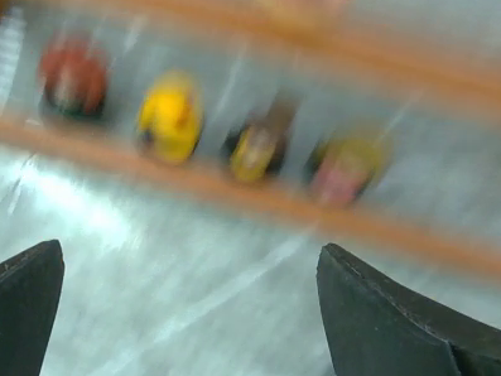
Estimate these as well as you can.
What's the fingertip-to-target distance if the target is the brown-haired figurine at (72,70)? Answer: ~0.205m
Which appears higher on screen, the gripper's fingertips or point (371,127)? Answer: point (371,127)
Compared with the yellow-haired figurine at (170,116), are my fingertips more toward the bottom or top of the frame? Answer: bottom
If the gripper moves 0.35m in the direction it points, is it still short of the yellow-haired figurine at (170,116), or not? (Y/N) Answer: N
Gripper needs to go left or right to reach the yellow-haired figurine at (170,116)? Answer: left
